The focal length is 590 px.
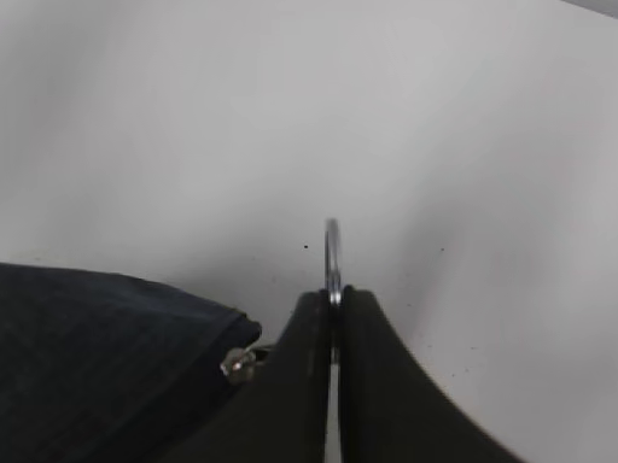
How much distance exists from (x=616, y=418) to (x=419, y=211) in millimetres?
120

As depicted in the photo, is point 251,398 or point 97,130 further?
point 97,130

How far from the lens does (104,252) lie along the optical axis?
28.8 centimetres

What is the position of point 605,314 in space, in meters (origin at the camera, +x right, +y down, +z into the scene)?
(0.131, 0.037, 0.258)

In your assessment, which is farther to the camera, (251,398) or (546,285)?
(546,285)

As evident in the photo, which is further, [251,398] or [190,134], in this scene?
[190,134]

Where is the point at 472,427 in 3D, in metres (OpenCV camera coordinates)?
(0.020, 0.024, 0.074)

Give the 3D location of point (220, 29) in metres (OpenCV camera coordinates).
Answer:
(-0.048, -0.110, 0.322)

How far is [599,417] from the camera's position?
0.25 metres

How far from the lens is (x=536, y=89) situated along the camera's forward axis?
29.4 centimetres

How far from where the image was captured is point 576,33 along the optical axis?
30.4 cm

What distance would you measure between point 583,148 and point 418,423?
24.9 centimetres

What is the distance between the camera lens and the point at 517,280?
10.48 inches

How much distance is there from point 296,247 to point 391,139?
72 millimetres

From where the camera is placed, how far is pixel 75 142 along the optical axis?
12.11 inches

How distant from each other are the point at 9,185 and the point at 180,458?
0.28 metres

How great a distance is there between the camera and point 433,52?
0.31 metres

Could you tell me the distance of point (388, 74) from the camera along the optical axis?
30.3cm

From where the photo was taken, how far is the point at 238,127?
30.2cm

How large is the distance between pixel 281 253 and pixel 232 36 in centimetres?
12.6

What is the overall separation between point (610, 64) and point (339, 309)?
260mm
